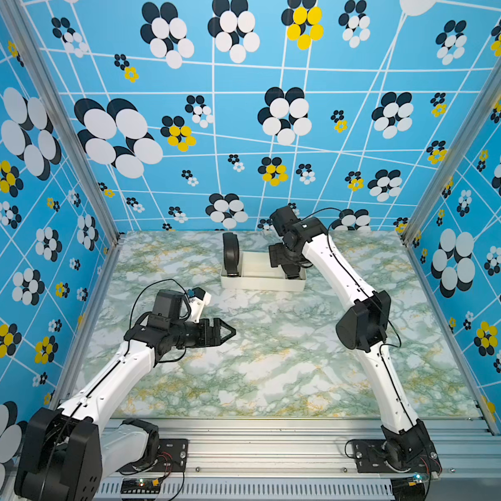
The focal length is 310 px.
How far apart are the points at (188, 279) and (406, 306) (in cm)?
74.6
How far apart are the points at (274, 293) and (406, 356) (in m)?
0.44
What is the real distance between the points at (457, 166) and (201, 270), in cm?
91.5
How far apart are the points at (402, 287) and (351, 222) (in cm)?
31.7
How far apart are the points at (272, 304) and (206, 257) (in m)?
0.32
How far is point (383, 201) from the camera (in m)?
1.14
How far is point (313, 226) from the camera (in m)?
0.72
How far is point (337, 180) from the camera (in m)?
1.08
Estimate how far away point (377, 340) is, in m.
0.67
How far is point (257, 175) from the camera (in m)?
1.06
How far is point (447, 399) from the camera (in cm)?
83.7
